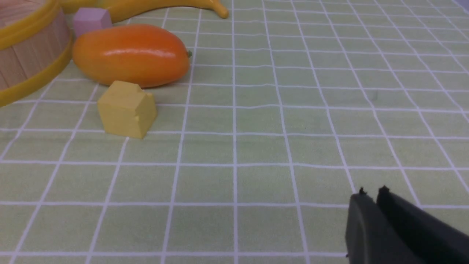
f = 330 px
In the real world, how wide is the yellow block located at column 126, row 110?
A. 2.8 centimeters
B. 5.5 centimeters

B. 5.5 centimeters

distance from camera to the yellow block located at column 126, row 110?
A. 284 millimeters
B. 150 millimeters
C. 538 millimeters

A. 284 millimeters

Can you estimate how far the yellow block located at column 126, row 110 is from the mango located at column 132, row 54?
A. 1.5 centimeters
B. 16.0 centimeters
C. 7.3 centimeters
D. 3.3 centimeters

C. 7.3 centimeters

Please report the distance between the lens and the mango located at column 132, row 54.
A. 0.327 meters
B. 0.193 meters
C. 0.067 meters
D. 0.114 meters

A. 0.327 meters

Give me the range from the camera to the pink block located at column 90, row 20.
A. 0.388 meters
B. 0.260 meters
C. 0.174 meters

A. 0.388 meters

